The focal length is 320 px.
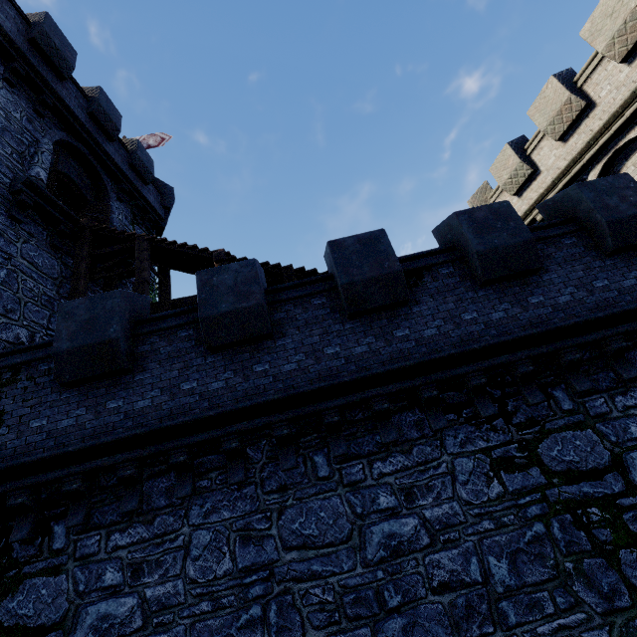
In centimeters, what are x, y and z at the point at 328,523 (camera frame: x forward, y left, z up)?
(573, -19, -368)

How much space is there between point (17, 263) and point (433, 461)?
38.1ft

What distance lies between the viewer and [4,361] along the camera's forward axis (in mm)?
6891

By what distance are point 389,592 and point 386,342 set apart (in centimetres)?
425

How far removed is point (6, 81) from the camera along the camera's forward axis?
10062 mm

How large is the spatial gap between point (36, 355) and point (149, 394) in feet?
9.18

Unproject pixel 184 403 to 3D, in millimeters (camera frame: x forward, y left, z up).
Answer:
(6309, 2652, -1686)

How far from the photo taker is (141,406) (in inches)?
249

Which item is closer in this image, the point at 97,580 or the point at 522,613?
the point at 522,613

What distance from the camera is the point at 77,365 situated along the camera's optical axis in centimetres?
639

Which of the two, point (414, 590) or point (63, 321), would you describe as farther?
point (63, 321)

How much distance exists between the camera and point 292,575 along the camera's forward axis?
214 inches

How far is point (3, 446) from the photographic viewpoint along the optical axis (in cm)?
616

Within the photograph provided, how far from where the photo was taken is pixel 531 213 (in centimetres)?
1373

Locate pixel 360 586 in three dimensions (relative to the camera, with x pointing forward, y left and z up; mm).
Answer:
(5316, -706, -4477)

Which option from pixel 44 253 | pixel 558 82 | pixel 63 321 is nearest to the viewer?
pixel 63 321

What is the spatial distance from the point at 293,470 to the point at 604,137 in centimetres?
1418

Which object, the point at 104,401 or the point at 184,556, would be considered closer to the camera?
the point at 184,556

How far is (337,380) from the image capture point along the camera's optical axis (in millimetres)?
6262

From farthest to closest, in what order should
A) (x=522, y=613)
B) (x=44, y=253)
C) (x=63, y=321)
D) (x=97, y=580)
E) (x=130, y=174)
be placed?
(x=130, y=174) → (x=44, y=253) → (x=63, y=321) → (x=97, y=580) → (x=522, y=613)

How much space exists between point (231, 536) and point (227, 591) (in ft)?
2.54

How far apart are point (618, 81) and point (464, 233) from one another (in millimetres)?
8762

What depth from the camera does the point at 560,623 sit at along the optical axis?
497 centimetres
